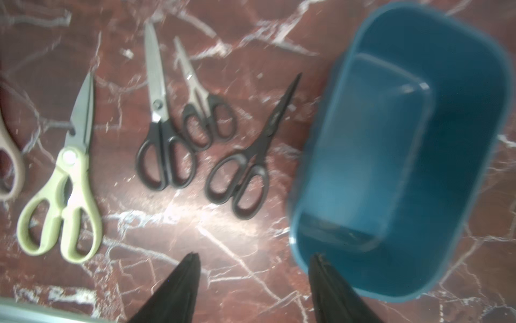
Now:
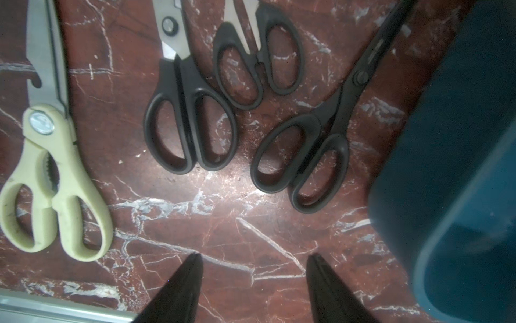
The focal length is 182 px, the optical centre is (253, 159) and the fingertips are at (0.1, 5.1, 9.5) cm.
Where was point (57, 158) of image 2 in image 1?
[74, 179]
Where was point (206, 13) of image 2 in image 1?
[179, 97]
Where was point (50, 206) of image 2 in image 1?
[60, 215]
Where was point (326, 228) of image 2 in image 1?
[262, 234]
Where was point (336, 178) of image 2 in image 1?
[262, 194]
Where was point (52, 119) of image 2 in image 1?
[77, 154]
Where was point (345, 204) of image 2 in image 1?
[273, 215]
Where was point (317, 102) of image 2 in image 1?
[246, 146]
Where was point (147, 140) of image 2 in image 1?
[136, 168]
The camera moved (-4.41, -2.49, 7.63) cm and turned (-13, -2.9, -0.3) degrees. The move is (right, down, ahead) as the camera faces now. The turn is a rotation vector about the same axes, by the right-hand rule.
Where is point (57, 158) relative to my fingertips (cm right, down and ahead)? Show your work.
Same point in image 1: (74, 179)
Lens distortion: small
Corrected for the turn = (74, 179) rotated by (13, 2.9, 0.3) degrees = (91, 137)
Disparity in x = 91 - 57 = 34 px
Pixels from centre = 91 - 253 = -162 px
Depth = (focal length × move right - pixels from centre × move ahead) / disparity = (182 × (-4.41) - (-162) × 7.63) / 34 = (-802.62 - (-1236.06)) / 34 = 433.44 / 34 = 12.7 cm
Right of the camera = (x - centre x) × depth / focal length = (57 - 253) × 12.7 / 182 = -13.7 cm
Down from the camera = (y - centre y) × depth / focal length = (158 - 159) × 12.7 / 182 = -0.1 cm
Offset = (right, down, depth) - fingertips = (-13.7, -0.1, 12.7) - (0.1, 5.1, 9.5) = (-13.8, -5.2, 3.2) cm
Is that point where the fingertips would close? no
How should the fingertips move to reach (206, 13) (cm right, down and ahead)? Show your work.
Same point in image 1: (179, 97)
Lens distortion: small
Corrected for the turn = (179, 97) rotated by (13, 2.9, 0.3) degrees = (182, 48)
Disparity in y = 48 - 13 = 35 px
Pixels from centre = 48 - 159 = -111 px
Depth = (focal length × move down - pixels from centre × move ahead) / disparity = (182 × (-2.49) - (-111) × 7.63) / 35 = (-453.18 - (-846.93)) / 35 = 393.75 / 35 = 11.2 cm
Right of the camera ≈ -2.9 cm
Down from the camera ≈ -8.4 cm
Offset = (right, down, depth) - fingertips = (-2.9, -8.4, 11.2) - (0.1, 5.1, 9.5) = (-3.0, -13.5, 1.7) cm
Is that point where the fingertips would close? no
